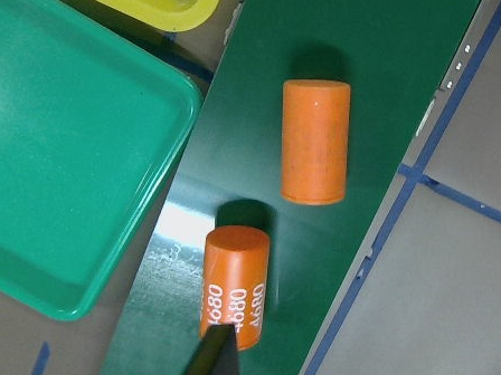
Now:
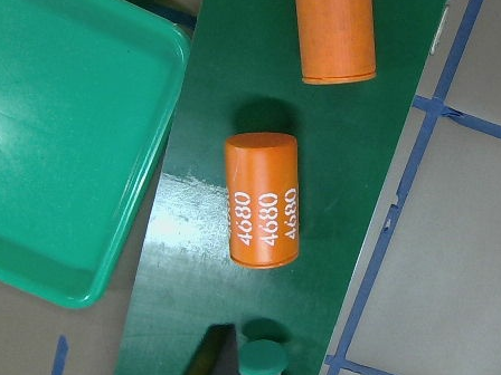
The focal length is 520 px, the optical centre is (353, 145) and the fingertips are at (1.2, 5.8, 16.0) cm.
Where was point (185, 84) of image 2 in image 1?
[192, 139]
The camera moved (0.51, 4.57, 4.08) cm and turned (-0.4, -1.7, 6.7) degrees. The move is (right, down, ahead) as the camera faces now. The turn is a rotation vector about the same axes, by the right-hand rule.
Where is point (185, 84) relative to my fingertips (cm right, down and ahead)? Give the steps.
In image 1: (192, 139)
Lens distortion: small
Without the rotation = (192, 139) rotated by (0.4, 1.7, -6.7) degrees = (209, 153)
Disparity in y = 153 − 84 = 69 px
Pixels from centre = 153 − 145 = 8 px
Depth = (focal length × move down − pixels from centre × move ahead) ÷ disparity = (520 × 4.57 − 8 × 4.08) ÷ 69 = (2376.4 − 32.64) ÷ 69 = 2343.76 ÷ 69 = 34.0 cm
Right of the camera = (x − centre x) × depth ÷ focal length = (185 − 353) × 34.0 ÷ 520 = -11.0 cm
Down from the camera = (y − centre y) × depth ÷ focal length = (84 − 145) × 34.0 ÷ 520 = -4.0 cm
Offset = (right, down, depth) − fingertips = (-11.0, -4.0, 34.0) − (1.2, 5.8, 16.0) = (-12.2, -9.8, 18.0) cm
Between the fingers? no
